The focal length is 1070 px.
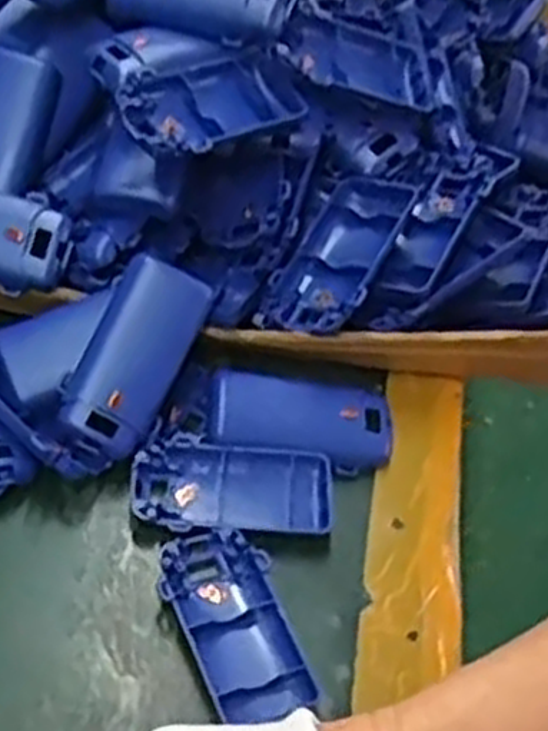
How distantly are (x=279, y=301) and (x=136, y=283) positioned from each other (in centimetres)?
7.9

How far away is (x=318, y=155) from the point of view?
57.1 centimetres

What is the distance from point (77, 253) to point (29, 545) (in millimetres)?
150

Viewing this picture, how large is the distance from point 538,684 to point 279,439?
0.641 feet

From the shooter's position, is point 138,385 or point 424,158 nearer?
point 138,385

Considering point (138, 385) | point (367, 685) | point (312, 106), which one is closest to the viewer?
point (367, 685)

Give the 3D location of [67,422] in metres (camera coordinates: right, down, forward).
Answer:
(-0.098, 0.027, 0.502)

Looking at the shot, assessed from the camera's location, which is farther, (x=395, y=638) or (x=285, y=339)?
(x=285, y=339)

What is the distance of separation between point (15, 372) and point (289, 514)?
0.150 m

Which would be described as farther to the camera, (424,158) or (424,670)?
(424,158)

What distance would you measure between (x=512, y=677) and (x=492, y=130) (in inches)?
14.01

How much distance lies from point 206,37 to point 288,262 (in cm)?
11.8

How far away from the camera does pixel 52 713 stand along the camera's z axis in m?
0.437

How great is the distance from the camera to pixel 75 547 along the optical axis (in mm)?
493

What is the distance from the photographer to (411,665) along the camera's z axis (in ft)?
1.536

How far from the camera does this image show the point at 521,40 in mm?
671

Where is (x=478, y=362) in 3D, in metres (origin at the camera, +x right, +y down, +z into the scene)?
(0.105, 0.000, 0.568)

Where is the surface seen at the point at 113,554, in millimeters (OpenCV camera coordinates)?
(-75, 88, 491)

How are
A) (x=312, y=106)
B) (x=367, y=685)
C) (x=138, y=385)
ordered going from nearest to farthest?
(x=367, y=685)
(x=138, y=385)
(x=312, y=106)

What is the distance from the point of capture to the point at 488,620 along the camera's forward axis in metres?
1.337

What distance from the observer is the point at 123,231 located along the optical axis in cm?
54.9

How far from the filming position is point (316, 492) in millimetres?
519

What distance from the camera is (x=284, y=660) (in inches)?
17.68
